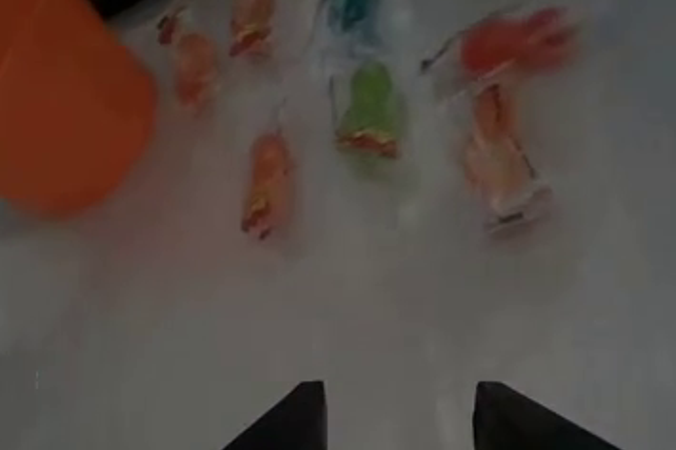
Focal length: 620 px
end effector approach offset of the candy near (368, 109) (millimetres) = 189
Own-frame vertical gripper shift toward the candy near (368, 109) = up
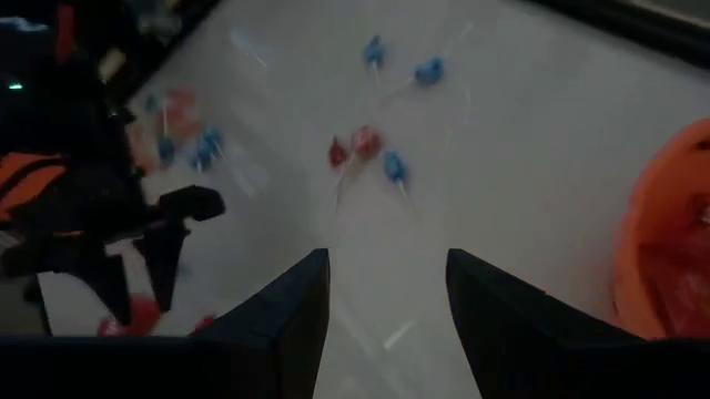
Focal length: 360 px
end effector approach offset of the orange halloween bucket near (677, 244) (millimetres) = 114
